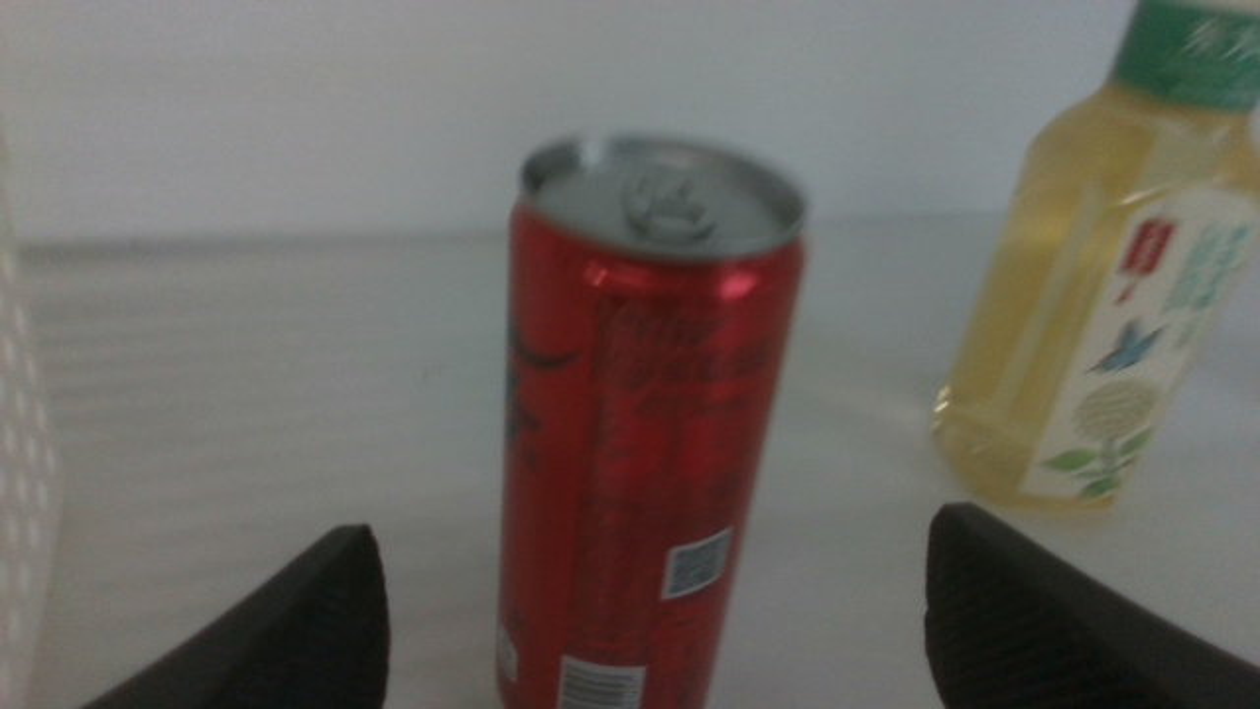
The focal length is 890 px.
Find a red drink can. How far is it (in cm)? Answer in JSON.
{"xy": [650, 416], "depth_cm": 16.7}
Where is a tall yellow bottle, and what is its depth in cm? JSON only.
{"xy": [1093, 296], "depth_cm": 27.7}
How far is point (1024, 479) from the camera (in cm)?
32.4
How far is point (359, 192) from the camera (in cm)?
45.3
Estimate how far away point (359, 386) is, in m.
0.357
